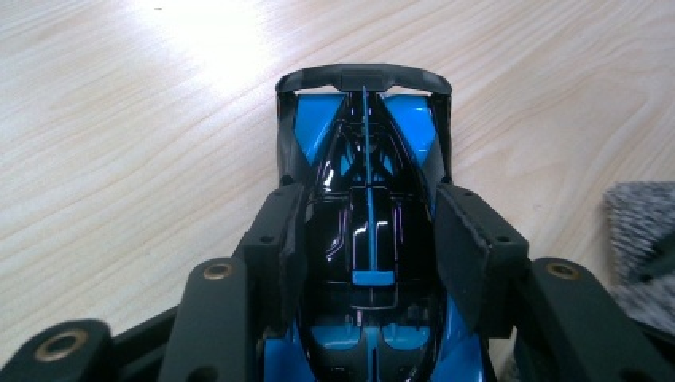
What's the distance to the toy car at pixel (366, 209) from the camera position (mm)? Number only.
97

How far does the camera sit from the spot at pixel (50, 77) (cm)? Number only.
18.4

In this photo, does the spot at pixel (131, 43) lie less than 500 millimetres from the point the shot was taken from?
Yes.

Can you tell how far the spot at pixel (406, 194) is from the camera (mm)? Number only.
101

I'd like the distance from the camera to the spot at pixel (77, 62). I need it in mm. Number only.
190

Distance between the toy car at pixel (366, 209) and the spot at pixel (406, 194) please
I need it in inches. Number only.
0.5

